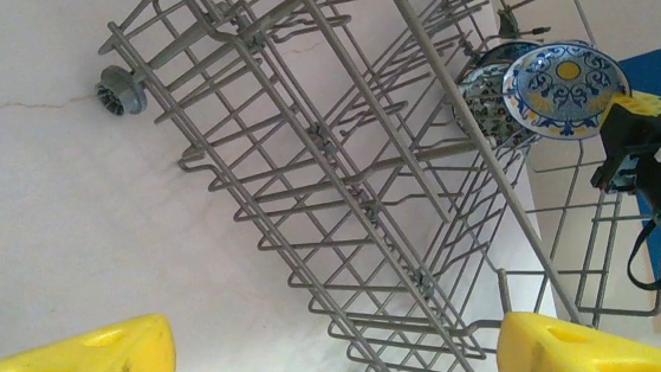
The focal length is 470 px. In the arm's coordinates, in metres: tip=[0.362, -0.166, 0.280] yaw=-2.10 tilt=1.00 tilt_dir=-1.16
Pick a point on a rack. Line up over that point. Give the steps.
Rack: at (239, 40)
Spot straight below the gripper: (47, 318)
Gap right in the picture ≈ 0.026 m
Gap up in the picture ≈ 0.122 m
Picture right, in the arm's axes = (cos(yaw), sin(yaw)) = (cos(-2.10), sin(-2.10)) = (-0.505, -0.863)
Picture up, in the arm's axes = (-sin(yaw), cos(yaw)) = (0.863, -0.505)
Move = gap right × picture right + gap up × picture up = 0.026 × (-0.505, -0.863) + 0.122 × (0.863, -0.505) = (0.092, -0.084) m
Goal = tip + move = (0.362, -0.166) + (0.092, -0.084) = (0.454, -0.250) m
Distance to move = √(0.092² + (-0.084)²) = 0.125 m
Already lined up (within 0.02 m)? 0.125 ≥ 0.02, so no
